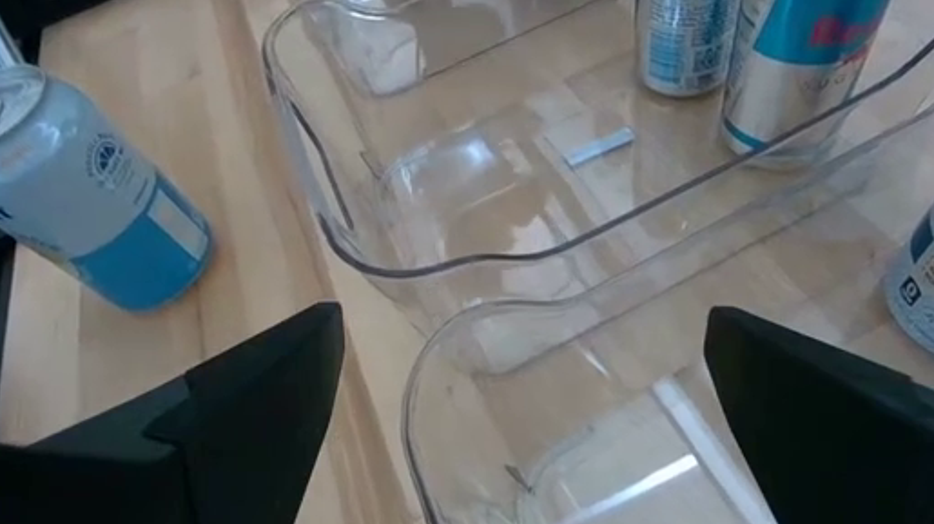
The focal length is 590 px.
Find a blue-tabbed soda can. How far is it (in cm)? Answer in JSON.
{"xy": [31, 160], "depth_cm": 23.6}
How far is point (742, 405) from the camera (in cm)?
9.4
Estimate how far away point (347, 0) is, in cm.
46.2
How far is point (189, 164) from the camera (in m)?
0.384
